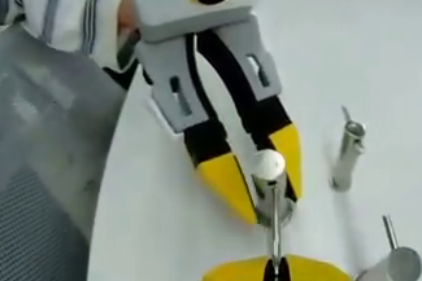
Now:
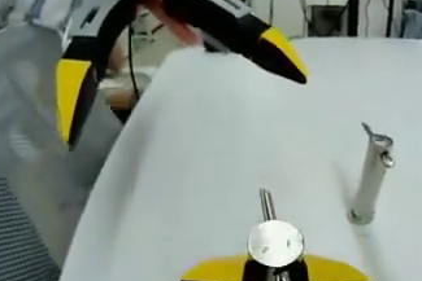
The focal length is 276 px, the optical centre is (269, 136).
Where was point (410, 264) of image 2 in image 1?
[379, 231]
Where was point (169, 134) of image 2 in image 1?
hidden
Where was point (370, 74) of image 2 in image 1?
[364, 29]
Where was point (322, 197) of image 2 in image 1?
[307, 164]
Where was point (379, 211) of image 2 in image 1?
[357, 179]
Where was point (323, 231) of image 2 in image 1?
[306, 196]
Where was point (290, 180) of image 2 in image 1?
hidden
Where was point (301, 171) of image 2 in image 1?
hidden
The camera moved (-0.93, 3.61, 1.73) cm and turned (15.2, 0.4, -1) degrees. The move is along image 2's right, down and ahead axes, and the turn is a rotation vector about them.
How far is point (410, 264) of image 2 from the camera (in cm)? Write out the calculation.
Same point in image 1: (379, 231)
Lens distortion: too large to triangulate
Depth ≈ 13.6 cm
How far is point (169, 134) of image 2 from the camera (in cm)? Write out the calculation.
Same point in image 1: hidden, so can't triangulate
Depth ≈ 26.2 cm
